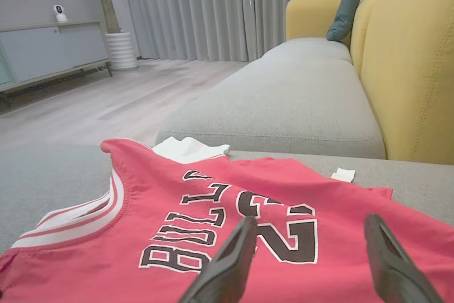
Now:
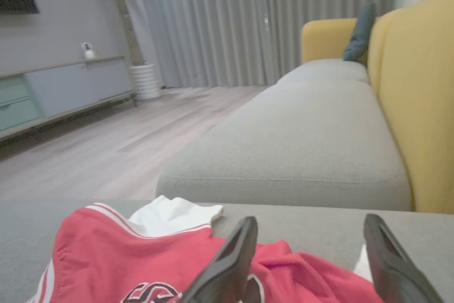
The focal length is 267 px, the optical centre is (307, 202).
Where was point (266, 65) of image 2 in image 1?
[248, 41]
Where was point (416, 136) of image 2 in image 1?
[392, 103]
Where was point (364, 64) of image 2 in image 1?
[347, 45]
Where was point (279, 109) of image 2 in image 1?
[268, 79]
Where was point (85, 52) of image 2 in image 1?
[58, 15]
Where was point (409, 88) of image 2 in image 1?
[388, 64]
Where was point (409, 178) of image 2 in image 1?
[384, 141]
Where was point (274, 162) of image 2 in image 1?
[267, 121]
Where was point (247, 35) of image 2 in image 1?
[229, 8]
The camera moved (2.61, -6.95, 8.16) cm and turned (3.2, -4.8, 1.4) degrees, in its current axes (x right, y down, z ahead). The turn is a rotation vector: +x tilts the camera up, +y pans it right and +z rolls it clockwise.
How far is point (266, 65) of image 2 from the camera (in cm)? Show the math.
In image 1: (248, 41)
Lens distortion: small
Without the rotation = (248, 41) rotated by (-3.2, 4.8, -1.4) degrees = (269, 64)
Shift in x = 269 − 266 = 3 px, too small to triangulate
Depth by eye ≈ 345.1 cm
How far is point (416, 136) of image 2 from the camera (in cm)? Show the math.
In image 1: (392, 103)
Lens distortion: small
Without the rotation = (392, 103) rotated by (-3.2, 4.8, -1.4) degrees = (413, 115)
Shift in y = 115 − 136 = -21 px
Pixels from centre = 115 − 202 = -87 px
Depth = (focal length × move down − pixels from centre × move ahead) / shift = (267 × (-6.95) − (-87) × 8.16) / (-21) = (-1855.65 − (-709.92)) / (-21) = -1145.73 / (-21) = 54.6 cm
